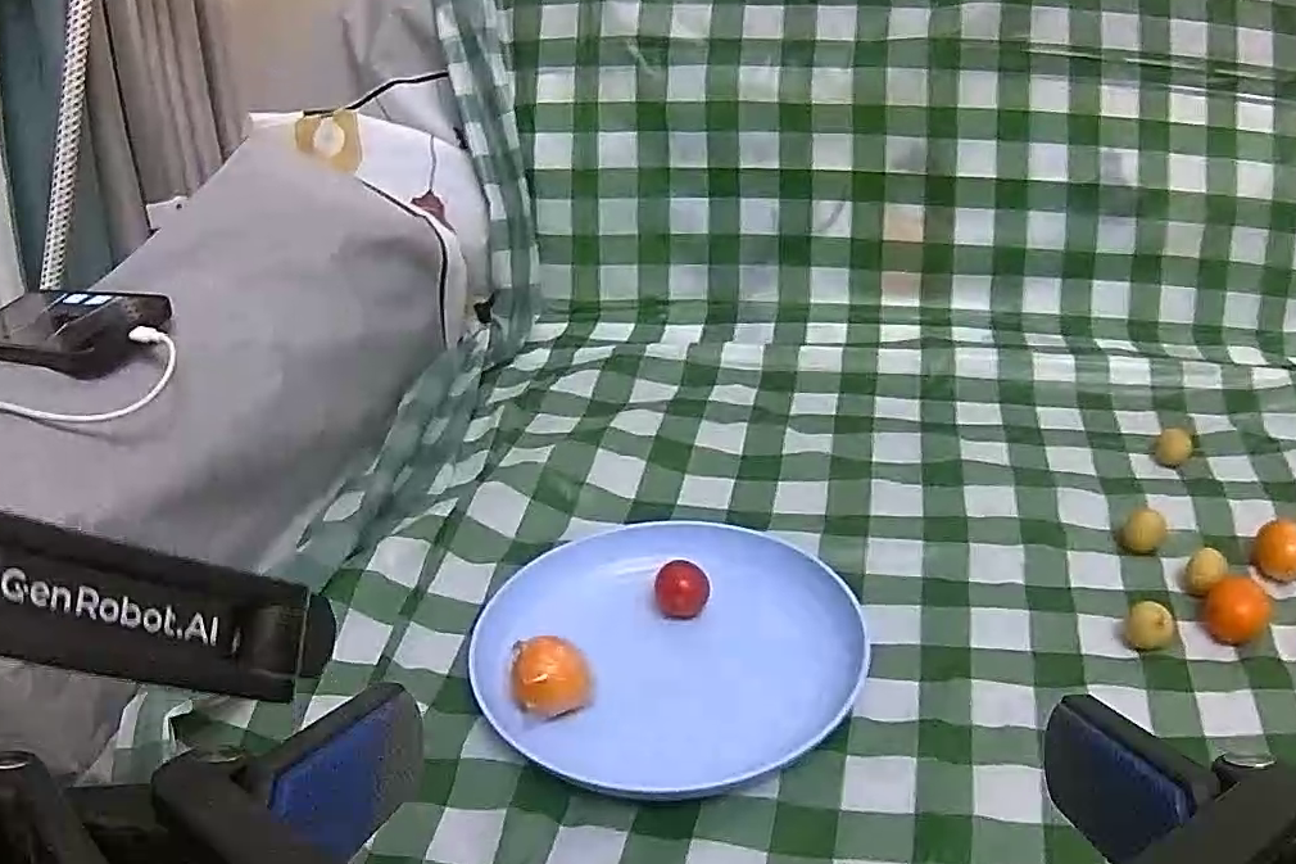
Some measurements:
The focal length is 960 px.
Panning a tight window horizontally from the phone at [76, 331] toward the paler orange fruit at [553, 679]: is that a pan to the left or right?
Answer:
Right
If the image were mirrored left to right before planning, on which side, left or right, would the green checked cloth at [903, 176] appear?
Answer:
Left
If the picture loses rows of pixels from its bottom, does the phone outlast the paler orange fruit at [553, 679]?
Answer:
Yes
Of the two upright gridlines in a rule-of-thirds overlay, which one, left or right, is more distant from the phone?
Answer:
Right
